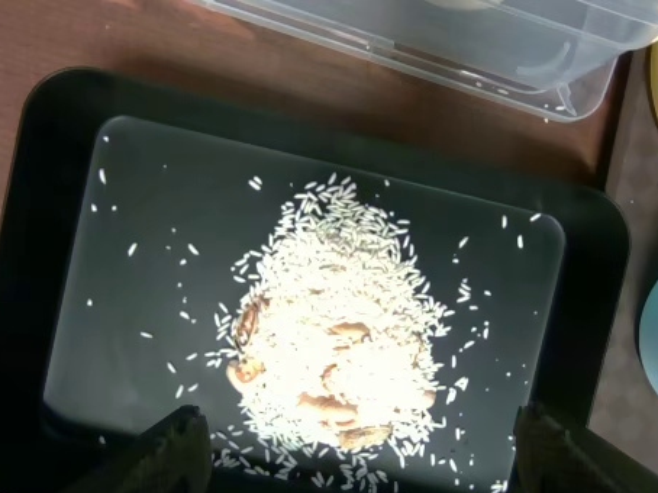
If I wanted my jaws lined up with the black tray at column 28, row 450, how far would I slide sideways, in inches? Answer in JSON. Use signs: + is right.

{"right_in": -6.3}

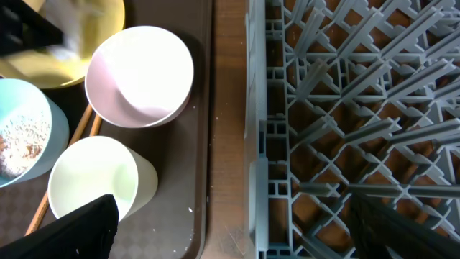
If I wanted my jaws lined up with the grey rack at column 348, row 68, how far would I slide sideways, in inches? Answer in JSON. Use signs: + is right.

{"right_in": 5.7}

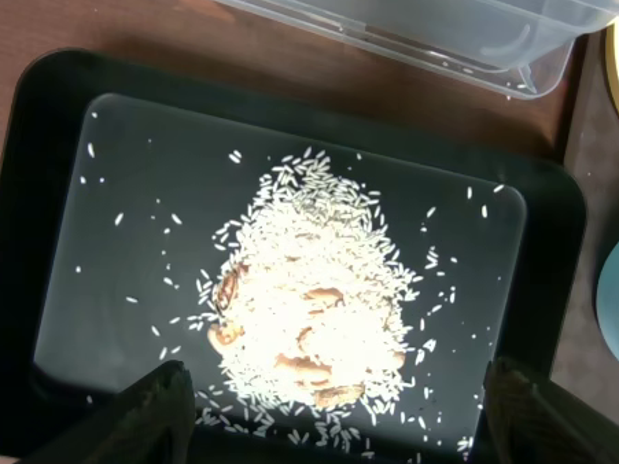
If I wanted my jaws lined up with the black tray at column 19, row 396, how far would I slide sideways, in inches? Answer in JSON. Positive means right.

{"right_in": -6.4}

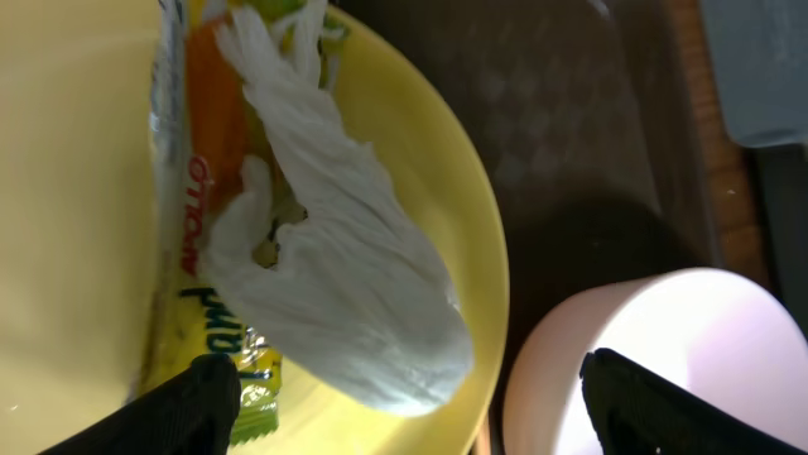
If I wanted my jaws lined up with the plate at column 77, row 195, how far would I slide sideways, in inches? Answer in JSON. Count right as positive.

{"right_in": -3.7}

